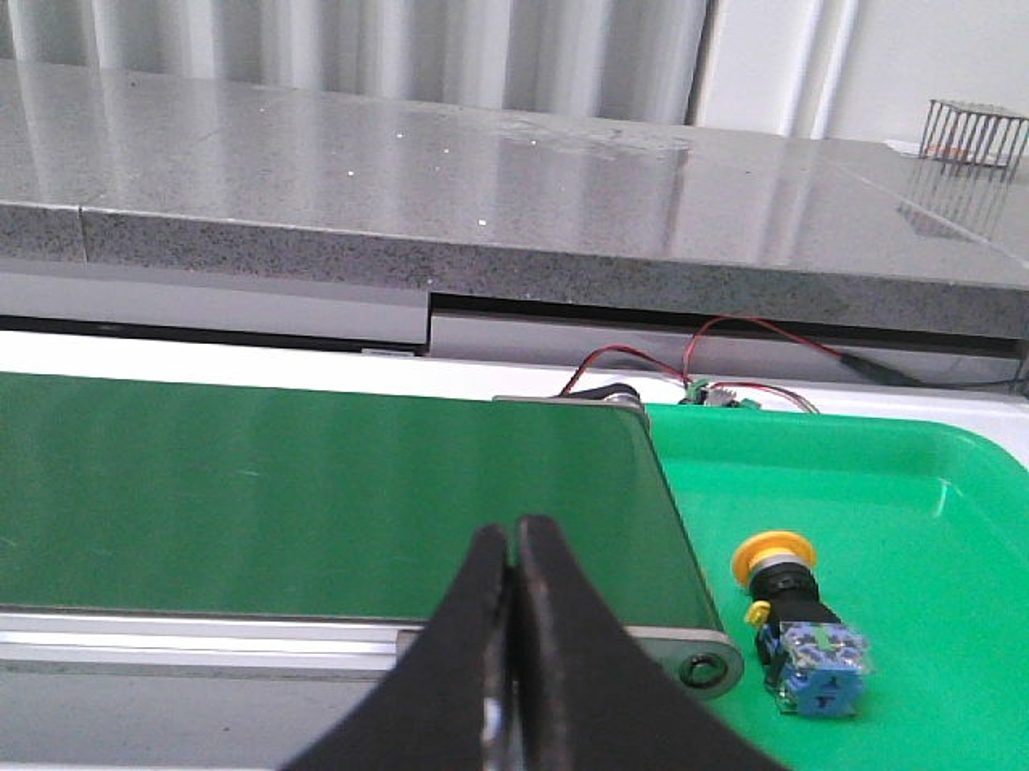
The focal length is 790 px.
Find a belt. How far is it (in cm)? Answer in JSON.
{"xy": [322, 481], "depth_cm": 31.7}
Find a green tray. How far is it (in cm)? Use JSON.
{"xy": [934, 481], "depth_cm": 48.0}
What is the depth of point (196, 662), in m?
0.255
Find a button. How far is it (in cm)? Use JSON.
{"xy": [795, 620], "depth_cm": 32.4}
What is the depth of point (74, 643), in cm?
24.8
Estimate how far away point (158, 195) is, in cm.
55.7
